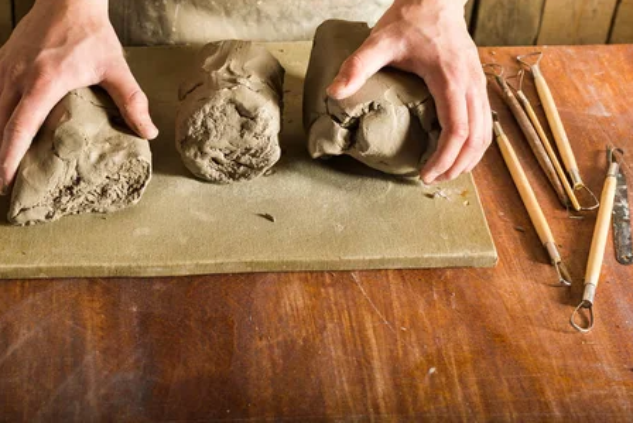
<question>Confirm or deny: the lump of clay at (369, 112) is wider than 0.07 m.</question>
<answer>yes</answer>
